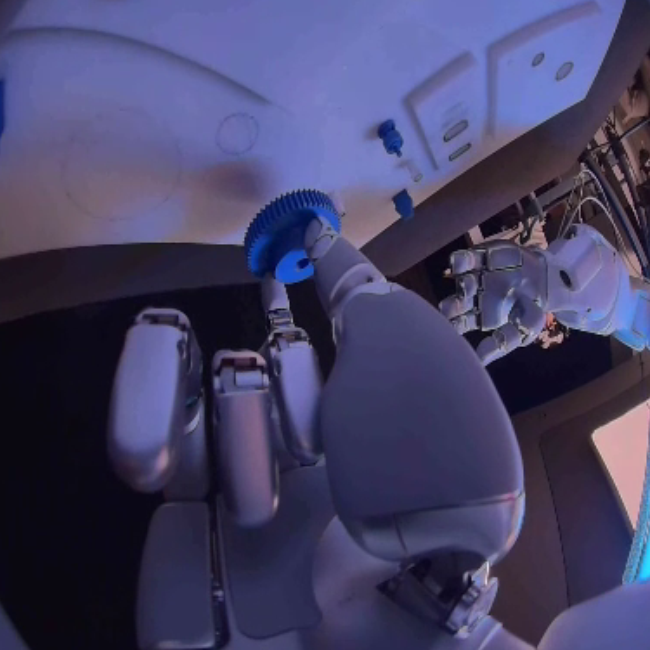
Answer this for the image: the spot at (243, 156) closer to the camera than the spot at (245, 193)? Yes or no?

Yes

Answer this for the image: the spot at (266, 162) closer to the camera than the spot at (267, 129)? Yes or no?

No

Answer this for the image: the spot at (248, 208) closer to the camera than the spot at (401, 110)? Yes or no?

No

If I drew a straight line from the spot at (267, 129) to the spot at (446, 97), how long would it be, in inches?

4.7 in

